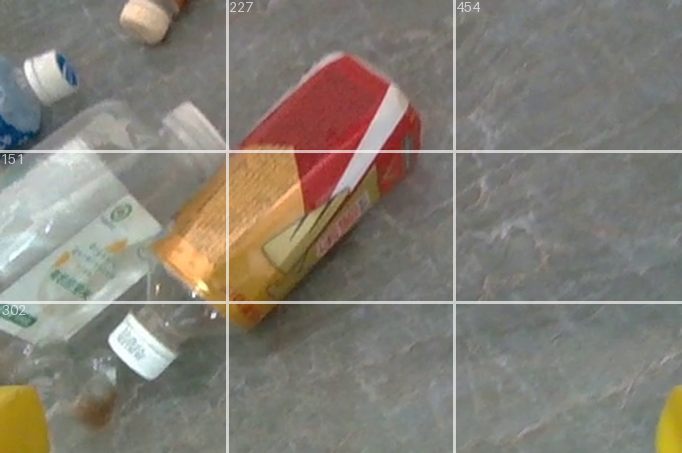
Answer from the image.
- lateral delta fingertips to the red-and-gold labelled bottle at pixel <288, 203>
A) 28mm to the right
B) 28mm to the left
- B
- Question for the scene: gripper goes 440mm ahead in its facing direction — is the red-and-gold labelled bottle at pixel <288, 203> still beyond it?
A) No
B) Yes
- A
